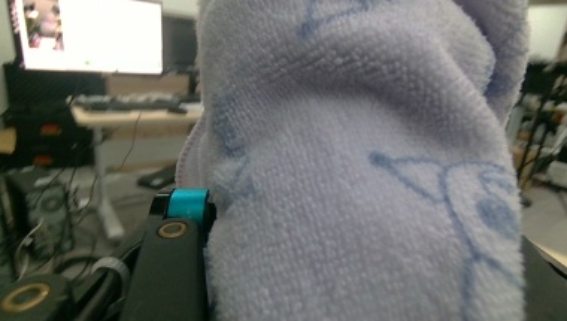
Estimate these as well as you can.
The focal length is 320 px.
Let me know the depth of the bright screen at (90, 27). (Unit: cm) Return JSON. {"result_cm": 173.6}
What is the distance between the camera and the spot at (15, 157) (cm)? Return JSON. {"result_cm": 211.9}
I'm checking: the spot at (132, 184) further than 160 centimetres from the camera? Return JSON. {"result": true}
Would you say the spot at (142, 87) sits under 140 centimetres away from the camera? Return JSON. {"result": false}
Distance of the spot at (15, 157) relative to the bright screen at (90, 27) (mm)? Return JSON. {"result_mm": 1085}
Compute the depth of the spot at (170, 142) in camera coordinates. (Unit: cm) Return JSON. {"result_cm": 200.3}
